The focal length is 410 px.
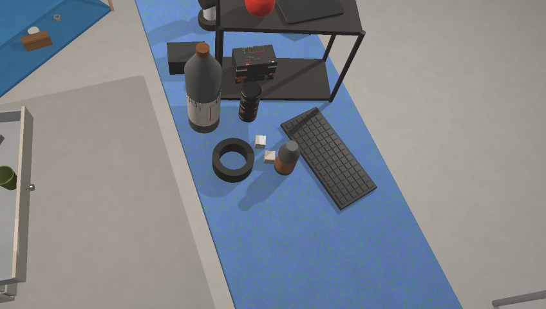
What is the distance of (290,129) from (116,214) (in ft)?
3.35

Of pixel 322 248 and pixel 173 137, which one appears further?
pixel 173 137

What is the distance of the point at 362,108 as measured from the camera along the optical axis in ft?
7.35

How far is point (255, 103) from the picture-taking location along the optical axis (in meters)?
1.10

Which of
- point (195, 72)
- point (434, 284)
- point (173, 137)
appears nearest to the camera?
point (195, 72)

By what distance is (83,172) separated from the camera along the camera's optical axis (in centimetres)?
186.3

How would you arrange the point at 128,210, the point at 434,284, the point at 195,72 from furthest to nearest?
the point at 128,210 > the point at 434,284 > the point at 195,72

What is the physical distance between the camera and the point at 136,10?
7.610 ft

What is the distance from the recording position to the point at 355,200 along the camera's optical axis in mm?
1116

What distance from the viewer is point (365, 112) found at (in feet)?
7.32

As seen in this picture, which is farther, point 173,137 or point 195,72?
point 173,137

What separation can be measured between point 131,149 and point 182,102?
2.851ft

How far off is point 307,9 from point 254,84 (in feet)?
0.76

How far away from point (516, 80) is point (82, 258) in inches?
101.11

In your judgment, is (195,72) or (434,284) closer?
(195,72)

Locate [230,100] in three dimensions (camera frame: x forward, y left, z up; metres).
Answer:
(1.215, 0.127, 0.162)

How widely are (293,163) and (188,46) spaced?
0.48 metres

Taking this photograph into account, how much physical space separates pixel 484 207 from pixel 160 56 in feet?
5.70

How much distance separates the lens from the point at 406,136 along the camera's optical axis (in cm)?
220.1

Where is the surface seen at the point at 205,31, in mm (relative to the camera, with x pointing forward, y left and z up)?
(1316, 219, 395)

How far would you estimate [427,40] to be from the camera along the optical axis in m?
2.54

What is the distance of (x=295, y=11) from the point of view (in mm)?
985

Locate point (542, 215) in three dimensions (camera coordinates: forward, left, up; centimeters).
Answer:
(210.3, -138.7, -31.3)
